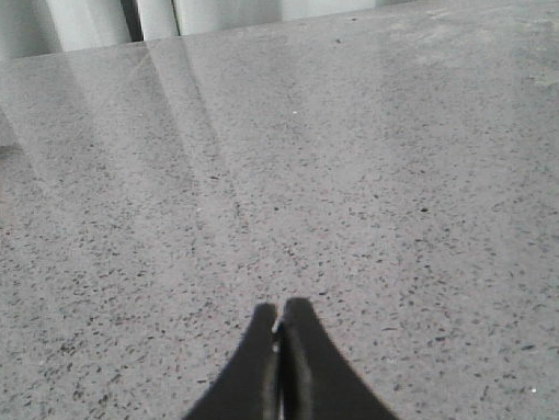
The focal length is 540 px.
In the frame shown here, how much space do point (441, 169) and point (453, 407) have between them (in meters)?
0.15

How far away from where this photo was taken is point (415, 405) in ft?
0.56

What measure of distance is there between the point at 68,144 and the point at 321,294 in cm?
26.4

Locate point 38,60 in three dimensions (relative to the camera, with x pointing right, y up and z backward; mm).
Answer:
(-280, 174, -630)

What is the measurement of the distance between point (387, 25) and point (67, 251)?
1.302ft

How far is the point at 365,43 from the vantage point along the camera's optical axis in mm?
501

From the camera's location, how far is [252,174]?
1.040 ft

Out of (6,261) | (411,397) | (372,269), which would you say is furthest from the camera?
(6,261)

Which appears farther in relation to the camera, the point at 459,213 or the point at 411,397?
the point at 459,213

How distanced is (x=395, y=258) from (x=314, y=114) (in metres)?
0.17

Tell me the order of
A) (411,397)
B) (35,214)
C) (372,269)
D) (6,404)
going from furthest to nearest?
(35,214) > (372,269) > (6,404) > (411,397)

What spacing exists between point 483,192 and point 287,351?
0.20 meters

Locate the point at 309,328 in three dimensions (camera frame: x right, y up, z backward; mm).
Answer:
(5, -22, -99)

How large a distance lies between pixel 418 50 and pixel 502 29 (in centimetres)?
8.1

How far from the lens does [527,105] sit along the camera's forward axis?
336 millimetres

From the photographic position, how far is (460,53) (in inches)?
17.21

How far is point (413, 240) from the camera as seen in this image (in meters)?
0.24

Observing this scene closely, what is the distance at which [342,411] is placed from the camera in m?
0.07

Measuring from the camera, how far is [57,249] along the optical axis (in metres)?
0.28

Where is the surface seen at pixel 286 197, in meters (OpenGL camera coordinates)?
(0.004, 0.006, -0.289)

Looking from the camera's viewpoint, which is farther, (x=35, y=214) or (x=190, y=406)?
(x=35, y=214)

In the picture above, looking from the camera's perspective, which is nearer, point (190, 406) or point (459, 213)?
point (190, 406)

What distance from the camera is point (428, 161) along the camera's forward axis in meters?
0.30
